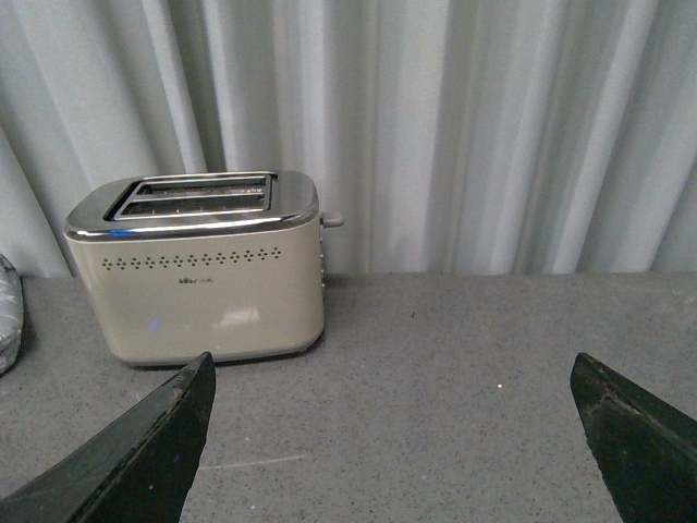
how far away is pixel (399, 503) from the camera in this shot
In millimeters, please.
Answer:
359
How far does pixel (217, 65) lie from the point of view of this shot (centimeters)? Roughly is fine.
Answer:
54
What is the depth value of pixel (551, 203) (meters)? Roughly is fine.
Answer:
0.66
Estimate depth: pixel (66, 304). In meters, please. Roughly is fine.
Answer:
0.61
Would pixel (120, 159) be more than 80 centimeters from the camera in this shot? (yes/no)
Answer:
no
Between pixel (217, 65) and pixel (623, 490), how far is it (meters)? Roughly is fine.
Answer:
0.58
